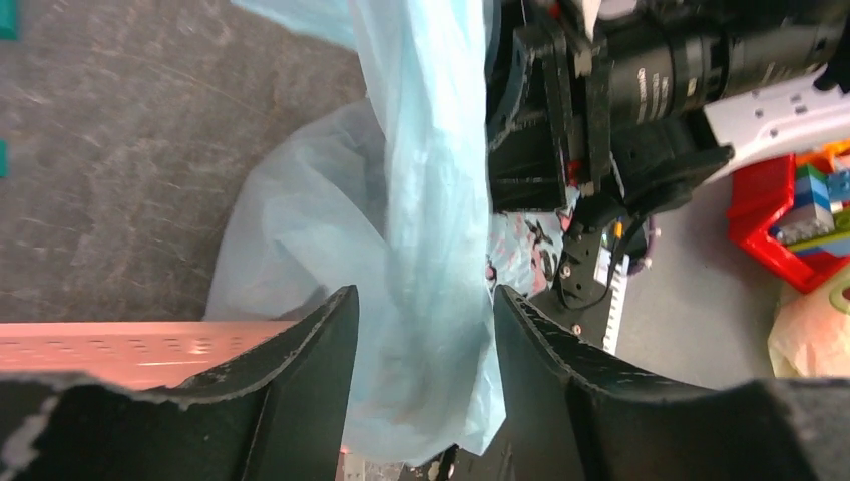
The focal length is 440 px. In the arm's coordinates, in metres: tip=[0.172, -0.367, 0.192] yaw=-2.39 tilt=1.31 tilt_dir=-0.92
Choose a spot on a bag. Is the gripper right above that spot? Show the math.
Bag: at (421, 180)
Spot straight below the gripper: (426, 295)
Offset right in the picture ≈ -0.014 m
Offset up in the picture ≈ 0.023 m
Picture right, in the arm's axes = (cos(yaw), sin(yaw)) = (cos(-2.39), sin(-2.39)) = (-0.731, -0.683)
Picture up, in the arm's axes = (-sin(yaw), cos(yaw)) = (0.683, -0.731)
Move = offset right × picture right + offset up × picture up = -0.014 × (-0.731, -0.683) + 0.023 × (0.683, -0.731) = (0.026, -0.007) m
Target = tip + move = (0.172, -0.367) + (0.026, -0.007) = (0.198, -0.374) m
Distance to move = √(0.026² + (-0.007)²) = 0.027 m
Lined up (within 0.02 m)? 0.027 ≥ 0.02, so no
